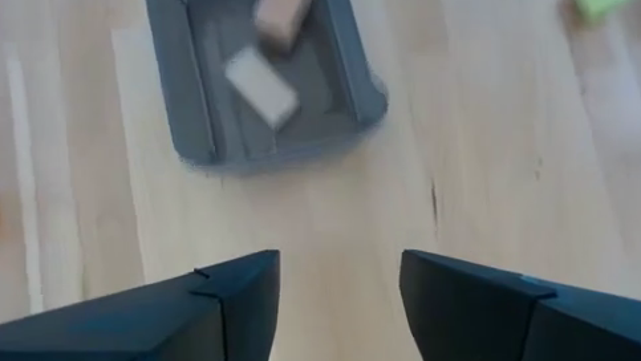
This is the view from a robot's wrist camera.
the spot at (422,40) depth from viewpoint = 37 centimeters.
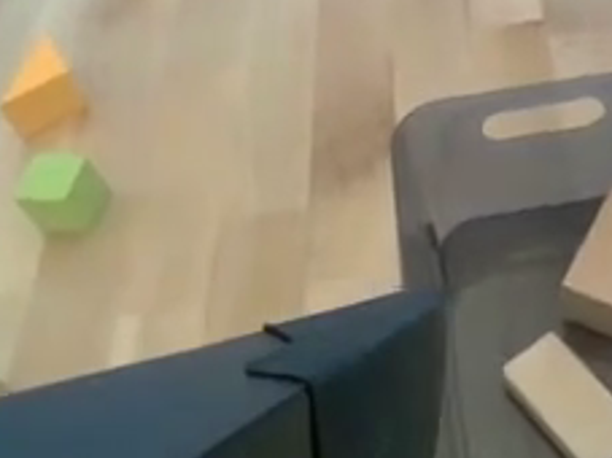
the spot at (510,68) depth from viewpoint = 51 centimeters.
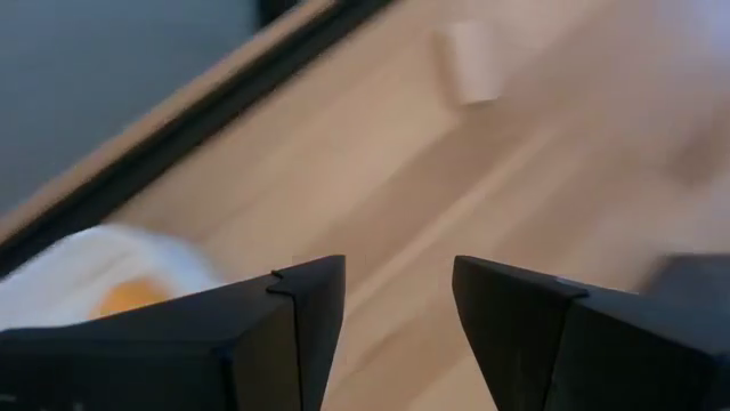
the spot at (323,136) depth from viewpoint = 27 centimeters.
